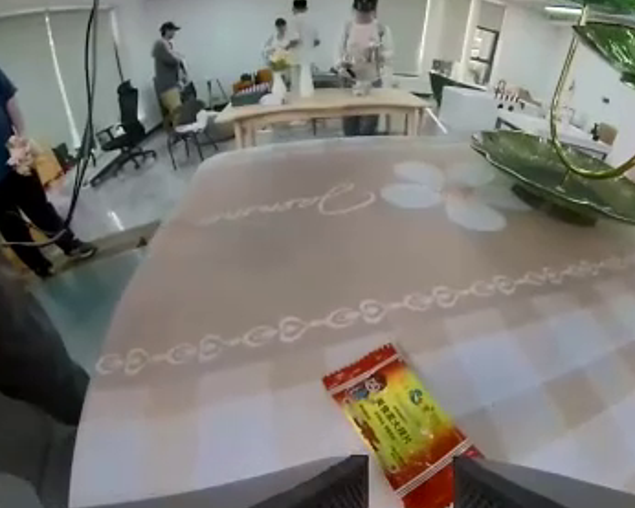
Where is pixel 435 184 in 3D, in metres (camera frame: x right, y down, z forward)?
(0.131, -0.086, 0.306)

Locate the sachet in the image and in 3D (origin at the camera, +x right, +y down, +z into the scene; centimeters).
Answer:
(397, 422), at (3.2, 7.6, 10.6)

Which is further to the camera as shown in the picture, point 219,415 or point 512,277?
point 512,277

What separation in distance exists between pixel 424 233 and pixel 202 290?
0.181m

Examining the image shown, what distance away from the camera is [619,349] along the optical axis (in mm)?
105

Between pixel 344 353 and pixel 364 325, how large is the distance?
22 mm

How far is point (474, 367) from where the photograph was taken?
0.124 m

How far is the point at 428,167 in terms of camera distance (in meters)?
0.347

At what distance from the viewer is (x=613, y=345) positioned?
0.355ft

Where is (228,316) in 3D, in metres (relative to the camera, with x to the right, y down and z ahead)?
(-0.059, 0.039, 0.186)

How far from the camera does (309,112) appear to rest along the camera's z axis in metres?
1.782

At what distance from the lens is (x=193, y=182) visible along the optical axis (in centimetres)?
38.4

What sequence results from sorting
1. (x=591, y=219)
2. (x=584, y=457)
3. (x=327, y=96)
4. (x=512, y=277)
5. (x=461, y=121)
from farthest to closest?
(x=461, y=121), (x=327, y=96), (x=591, y=219), (x=512, y=277), (x=584, y=457)

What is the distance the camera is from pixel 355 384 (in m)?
0.127

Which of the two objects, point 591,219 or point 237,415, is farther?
point 591,219

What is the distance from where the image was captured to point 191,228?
0.939 feet

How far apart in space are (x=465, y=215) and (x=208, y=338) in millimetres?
241

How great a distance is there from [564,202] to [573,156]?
18.6cm
